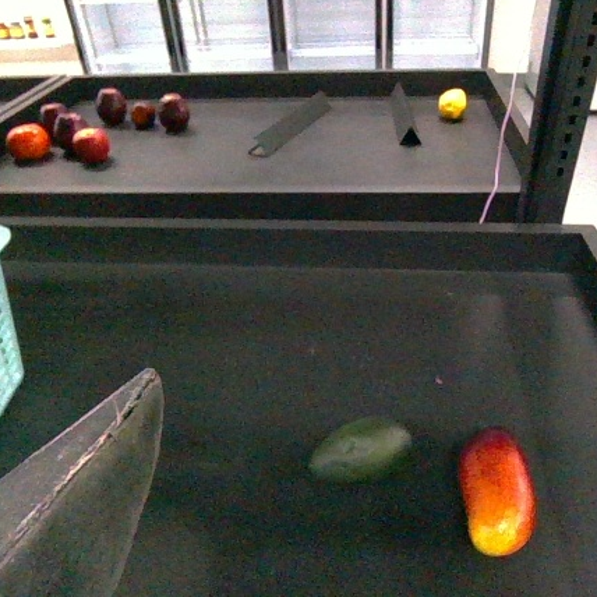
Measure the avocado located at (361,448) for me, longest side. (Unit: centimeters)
8.9 centimeters
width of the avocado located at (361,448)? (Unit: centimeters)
5.6 centimeters
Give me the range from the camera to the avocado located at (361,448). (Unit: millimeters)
510 millimeters
